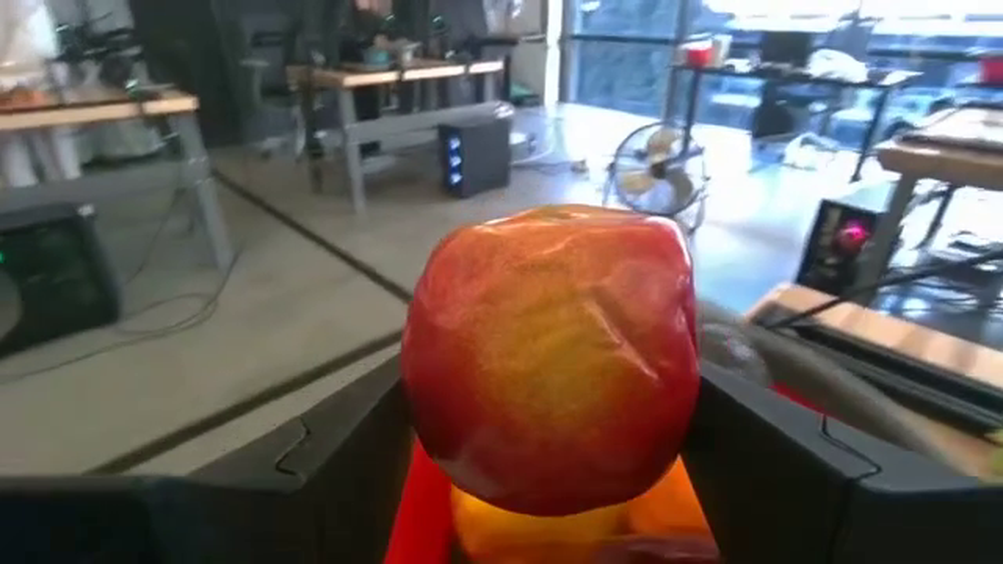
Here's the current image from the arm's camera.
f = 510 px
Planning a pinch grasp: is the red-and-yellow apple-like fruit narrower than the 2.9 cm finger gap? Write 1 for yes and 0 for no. 0
